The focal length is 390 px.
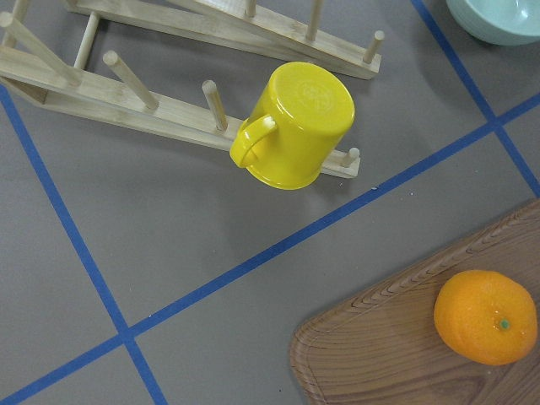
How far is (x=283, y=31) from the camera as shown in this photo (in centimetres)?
34.1

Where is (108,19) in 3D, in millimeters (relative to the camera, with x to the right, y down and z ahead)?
(-159, -181, 384)

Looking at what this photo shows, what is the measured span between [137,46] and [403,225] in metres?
0.31

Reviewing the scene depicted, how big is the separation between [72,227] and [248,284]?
170 mm

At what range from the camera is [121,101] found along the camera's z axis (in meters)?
0.30

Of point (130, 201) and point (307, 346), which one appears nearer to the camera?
point (307, 346)

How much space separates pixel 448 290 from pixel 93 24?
1.320ft

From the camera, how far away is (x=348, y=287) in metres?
0.36

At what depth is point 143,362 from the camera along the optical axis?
1.142 feet

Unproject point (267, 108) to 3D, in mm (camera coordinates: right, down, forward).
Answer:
(-1, -65, 267)

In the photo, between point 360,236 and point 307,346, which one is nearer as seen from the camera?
point 307,346

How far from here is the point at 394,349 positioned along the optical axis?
34.1 cm

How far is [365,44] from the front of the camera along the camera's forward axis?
388 mm

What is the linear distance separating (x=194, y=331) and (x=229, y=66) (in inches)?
9.92

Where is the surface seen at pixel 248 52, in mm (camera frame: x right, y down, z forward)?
(-21, -148, 383)

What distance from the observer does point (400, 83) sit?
0.38 m

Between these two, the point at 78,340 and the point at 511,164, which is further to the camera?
the point at 511,164

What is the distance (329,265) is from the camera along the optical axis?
1.186 ft

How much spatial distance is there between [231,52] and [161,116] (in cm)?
11.7

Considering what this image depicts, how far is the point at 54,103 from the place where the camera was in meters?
0.36

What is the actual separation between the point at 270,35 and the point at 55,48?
0.697 ft
